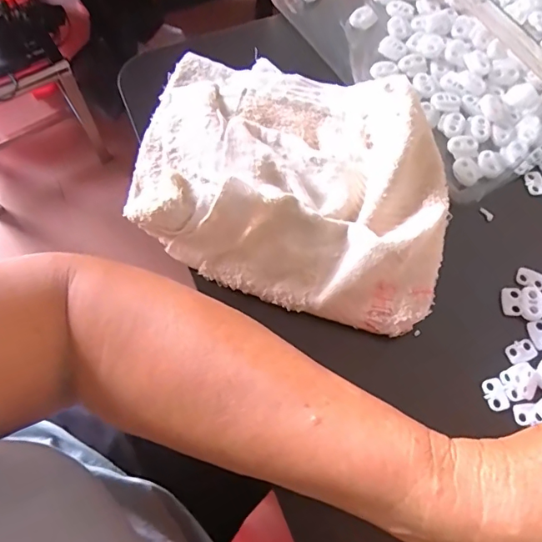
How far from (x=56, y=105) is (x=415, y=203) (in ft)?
3.925

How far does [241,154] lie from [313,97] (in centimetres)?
8.2

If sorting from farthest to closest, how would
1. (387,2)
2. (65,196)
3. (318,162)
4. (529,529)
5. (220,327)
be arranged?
(65,196)
(387,2)
(318,162)
(220,327)
(529,529)

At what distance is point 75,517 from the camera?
23.2 centimetres

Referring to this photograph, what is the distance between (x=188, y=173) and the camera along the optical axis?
325 millimetres

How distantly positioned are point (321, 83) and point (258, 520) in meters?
0.762

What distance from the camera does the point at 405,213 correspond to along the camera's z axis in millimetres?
305

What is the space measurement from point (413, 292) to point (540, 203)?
5.35 inches

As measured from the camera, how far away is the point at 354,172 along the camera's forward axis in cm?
32.1

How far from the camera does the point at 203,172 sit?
1.042 ft

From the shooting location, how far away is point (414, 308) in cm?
28.9

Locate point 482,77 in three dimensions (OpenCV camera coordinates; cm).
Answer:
(16.2, -14.8, 37.0)

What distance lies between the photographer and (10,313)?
239 mm

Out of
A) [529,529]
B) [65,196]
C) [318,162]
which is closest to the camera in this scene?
[529,529]

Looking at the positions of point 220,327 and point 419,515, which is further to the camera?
point 220,327

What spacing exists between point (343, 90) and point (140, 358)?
0.237 metres

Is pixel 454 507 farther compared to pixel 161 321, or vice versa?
pixel 161 321

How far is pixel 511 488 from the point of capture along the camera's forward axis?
0.181 metres

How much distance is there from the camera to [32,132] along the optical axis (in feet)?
3.769

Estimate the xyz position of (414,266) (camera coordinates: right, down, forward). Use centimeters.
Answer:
(8.4, -0.3, 28.6)

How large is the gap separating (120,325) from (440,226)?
19.6 cm

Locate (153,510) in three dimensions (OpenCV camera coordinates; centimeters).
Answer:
(-8.3, 16.9, 34.1)

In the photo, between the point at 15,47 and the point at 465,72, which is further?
the point at 15,47
